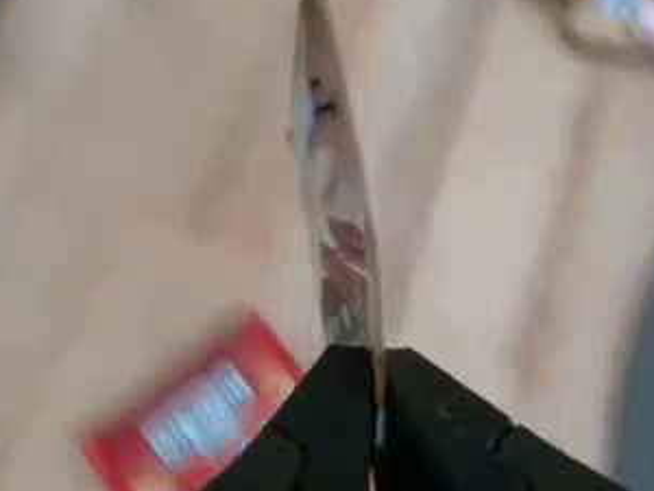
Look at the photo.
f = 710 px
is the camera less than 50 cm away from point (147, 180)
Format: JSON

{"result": true}

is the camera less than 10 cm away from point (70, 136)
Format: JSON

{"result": false}

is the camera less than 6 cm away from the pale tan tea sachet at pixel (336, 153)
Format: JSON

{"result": false}

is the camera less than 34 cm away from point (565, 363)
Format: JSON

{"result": true}

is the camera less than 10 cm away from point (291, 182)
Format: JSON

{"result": false}

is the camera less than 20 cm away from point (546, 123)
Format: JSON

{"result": false}

